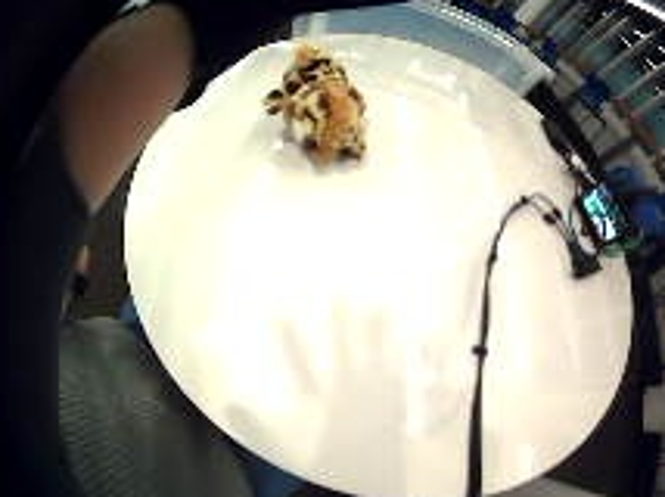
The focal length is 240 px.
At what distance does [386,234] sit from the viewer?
241 mm

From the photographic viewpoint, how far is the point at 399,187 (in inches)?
10.57

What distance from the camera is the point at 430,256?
23.5 cm

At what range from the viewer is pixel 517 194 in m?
0.295

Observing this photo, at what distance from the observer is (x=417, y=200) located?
26.5 cm

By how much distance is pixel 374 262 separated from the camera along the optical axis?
0.741 ft

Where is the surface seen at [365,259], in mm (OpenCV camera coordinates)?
(31, 10, 226)

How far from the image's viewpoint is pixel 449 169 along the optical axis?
0.291 m

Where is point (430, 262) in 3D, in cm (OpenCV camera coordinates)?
(10.1, 1.2, 23.2)

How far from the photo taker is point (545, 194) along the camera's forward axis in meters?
0.314

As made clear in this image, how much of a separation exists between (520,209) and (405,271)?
0.766ft

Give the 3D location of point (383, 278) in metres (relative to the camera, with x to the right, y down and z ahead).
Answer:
(0.048, 0.027, 0.220)

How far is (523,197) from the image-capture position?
293 millimetres
